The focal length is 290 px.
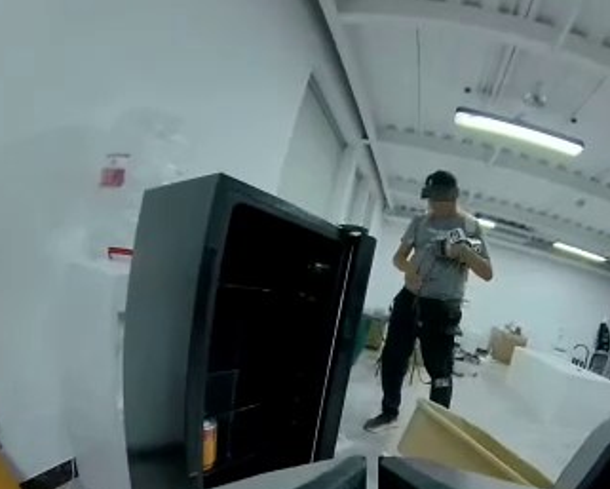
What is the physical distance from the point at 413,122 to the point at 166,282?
3624 mm

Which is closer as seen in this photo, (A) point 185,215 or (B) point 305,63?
(A) point 185,215

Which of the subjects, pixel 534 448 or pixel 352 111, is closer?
pixel 534 448

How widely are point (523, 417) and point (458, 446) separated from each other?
2914 mm

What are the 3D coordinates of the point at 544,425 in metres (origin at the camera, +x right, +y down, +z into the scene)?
(2.123, 1.540, 1.648)

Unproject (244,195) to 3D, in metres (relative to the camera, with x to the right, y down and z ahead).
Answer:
(-0.098, -0.080, 0.479)

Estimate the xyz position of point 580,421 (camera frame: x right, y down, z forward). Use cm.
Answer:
(250.2, 150.7, 152.0)

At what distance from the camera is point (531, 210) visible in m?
4.008

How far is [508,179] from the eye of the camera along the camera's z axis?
349.7 centimetres

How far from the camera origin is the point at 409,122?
341.4 centimetres

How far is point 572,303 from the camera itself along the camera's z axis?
356.1cm

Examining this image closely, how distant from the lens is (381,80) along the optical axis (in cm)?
282.9

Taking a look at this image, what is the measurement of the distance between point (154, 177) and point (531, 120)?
3.194 metres

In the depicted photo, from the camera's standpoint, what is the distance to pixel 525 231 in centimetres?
418.8

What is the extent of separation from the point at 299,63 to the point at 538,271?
477.4 cm

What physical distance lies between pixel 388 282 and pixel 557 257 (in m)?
3.139

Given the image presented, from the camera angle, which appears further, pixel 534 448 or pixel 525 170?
pixel 525 170

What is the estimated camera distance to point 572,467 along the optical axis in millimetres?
85

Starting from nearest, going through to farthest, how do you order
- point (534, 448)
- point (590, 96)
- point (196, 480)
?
1. point (196, 480)
2. point (534, 448)
3. point (590, 96)

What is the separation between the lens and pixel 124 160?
0.831 m

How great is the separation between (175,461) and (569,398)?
118.68 inches

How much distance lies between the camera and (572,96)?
1747 mm

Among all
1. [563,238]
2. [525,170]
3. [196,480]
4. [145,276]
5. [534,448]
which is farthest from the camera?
[563,238]
